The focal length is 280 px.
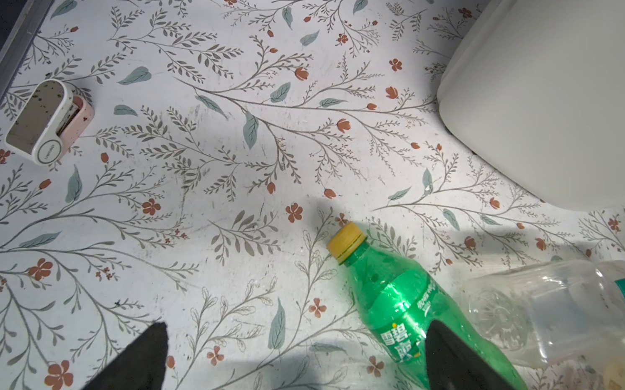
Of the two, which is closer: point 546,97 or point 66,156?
point 546,97

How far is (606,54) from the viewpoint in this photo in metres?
0.179

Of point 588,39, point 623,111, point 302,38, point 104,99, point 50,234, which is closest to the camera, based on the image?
point 588,39

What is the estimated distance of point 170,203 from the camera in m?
0.247

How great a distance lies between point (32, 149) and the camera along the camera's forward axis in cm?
20.9

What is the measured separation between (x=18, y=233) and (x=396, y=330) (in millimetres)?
304

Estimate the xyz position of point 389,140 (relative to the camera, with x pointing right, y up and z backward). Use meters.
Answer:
(0.082, 0.056, -0.306)

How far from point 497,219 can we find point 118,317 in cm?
35.6

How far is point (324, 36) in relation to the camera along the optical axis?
0.331m

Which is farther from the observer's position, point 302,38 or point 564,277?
point 302,38

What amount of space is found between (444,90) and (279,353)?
27.9 cm

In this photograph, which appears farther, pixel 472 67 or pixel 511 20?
pixel 472 67

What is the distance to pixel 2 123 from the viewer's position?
23.8 cm

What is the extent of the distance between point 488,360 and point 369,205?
137 mm

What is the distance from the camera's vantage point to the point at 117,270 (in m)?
0.225

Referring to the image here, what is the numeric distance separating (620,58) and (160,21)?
39.1cm

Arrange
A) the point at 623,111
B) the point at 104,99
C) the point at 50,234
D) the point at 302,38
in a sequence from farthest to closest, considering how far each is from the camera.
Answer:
the point at 302,38
the point at 104,99
the point at 50,234
the point at 623,111

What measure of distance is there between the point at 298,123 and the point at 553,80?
20.5 cm

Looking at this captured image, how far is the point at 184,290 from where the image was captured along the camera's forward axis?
231mm

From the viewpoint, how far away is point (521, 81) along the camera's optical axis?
221 mm

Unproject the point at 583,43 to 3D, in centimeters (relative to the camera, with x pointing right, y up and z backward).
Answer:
(16.7, 8.9, -18.1)

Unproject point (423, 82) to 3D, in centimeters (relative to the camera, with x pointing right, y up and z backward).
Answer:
(13.1, 12.6, -33.7)

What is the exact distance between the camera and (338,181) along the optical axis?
0.282m
